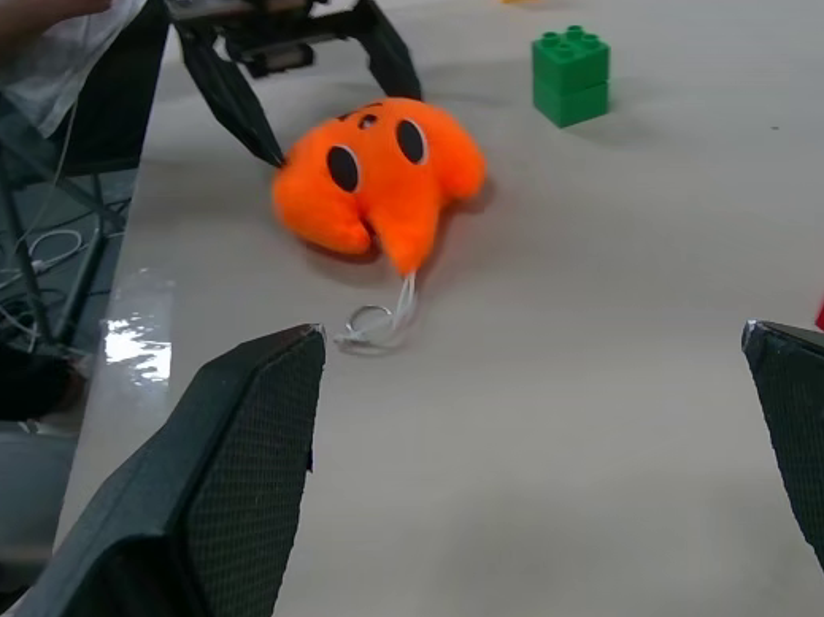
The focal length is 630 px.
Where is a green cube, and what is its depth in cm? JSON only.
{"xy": [573, 57], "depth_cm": 31.5}
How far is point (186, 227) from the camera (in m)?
0.302
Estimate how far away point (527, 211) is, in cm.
28.5
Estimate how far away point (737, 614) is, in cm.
12.3
